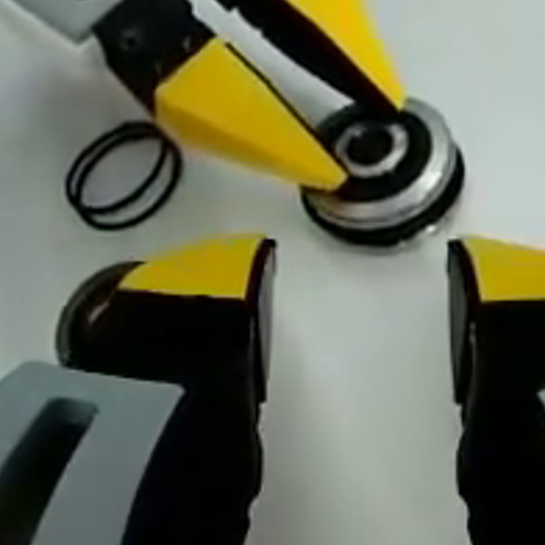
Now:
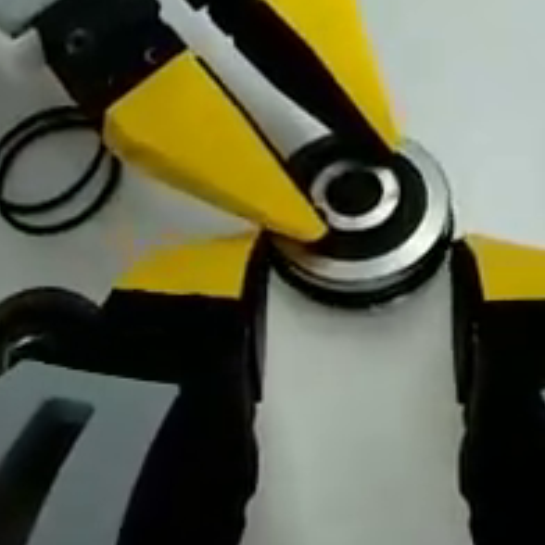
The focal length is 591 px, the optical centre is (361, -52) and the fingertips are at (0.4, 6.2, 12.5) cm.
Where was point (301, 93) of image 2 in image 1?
[319, 67]
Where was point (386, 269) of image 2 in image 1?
[401, 206]
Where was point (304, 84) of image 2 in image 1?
[320, 60]
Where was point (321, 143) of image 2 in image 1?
[343, 111]
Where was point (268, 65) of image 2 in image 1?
[288, 46]
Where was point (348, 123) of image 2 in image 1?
[361, 90]
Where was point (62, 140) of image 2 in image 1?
[133, 149]
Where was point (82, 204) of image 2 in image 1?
[152, 197]
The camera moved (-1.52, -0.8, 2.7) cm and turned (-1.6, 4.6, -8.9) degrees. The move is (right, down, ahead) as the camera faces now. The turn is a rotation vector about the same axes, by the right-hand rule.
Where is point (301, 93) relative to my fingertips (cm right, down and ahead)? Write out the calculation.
Same point in image 1: (319, 67)
Lens distortion: small
With the camera's turn undone = (319, 67) rotated by (1.6, -4.6, 8.9) degrees = (255, 39)
Parallax in y = 39 − 93 = -54 px
Pixels from centre = 39 − (-52) = 91 px
Depth = (focal length × move down − pixels from centre × move ahead) / parallax = (591 × (-0.8) − 91 × 2.7) / (-54) = (-472.8 − 245.7) / (-54) = -718.5 / (-54) = 13.3 cm
Right of the camera = (x − centre x) × depth / focal length = (301 − 361) × 13.3 / 591 = -1.4 cm
Down from the camera = (y − centre y) × depth / focal length = (93 − (-52)) × 13.3 / 591 = 3.3 cm
Offset = (right, down, depth) − fingertips = (-1.4, 3.3, 13.3) − (0.4, 6.2, 12.5) = (-1.8, -2.9, 0.8) cm
Is that point where the fingertips would close? no
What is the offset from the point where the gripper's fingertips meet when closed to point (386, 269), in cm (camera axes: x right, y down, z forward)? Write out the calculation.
Same point in image 1: (401, 206)
Lens distortion: too large to triangulate
Depth ≈ 10.8 cm
Right of the camera ≈ 0.5 cm
Down from the camera ≈ 6.5 cm
Offset = (right, down, depth) − fingertips = (0.5, 6.5, 10.8) − (0.4, 6.2, 12.5) = (0.1, 0.3, -1.7) cm
Is that point where the fingertips would close? yes
